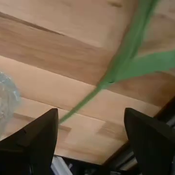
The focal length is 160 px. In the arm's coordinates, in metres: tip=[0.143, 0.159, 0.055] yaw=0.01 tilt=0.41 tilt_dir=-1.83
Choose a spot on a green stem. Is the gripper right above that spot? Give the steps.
Green stem: pixel (124, 58)
Spot straight below the gripper: (97, 59)
Error right in the image ≈ 0.026 m
Error up in the image ≈ 0.006 m
Image right, in the arm's axes = (cos(yaw), sin(yaw)) = (cos(0.01), sin(0.01)) = (1.000, 0.010)
Image up, in the arm's axes = (-sin(yaw), cos(yaw)) = (-0.010, 1.000)
Move = error right · image right + error up · image up = 0.026 · (1.000, 0.010) + 0.006 · (-0.010, 1.000) = (0.026, 0.006) m
Goal = tip + move = (0.143, 0.159) + (0.026, 0.006) = (0.169, 0.165) m
Distance to move = √(0.026² + 0.006²) = 0.027 m
Lined up (within 0.02 m)? 0.027 ≥ 0.02, so no
